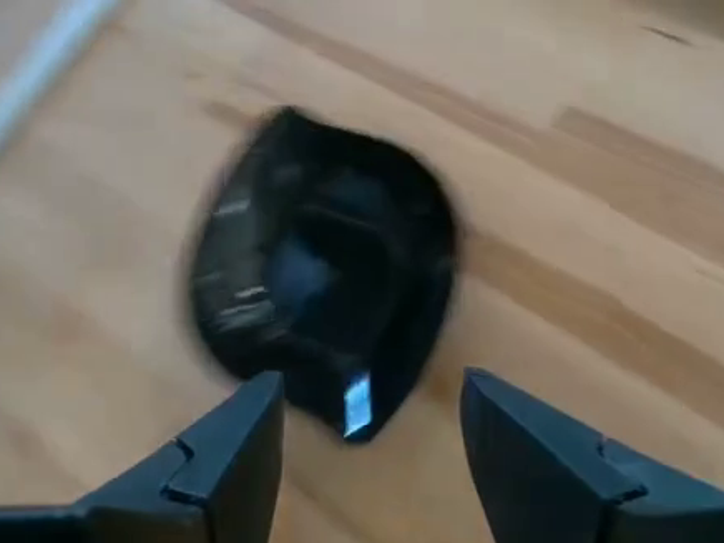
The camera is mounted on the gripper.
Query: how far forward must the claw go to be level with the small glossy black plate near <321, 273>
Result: ~2.7 inches.
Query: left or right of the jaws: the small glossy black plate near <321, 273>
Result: Left.
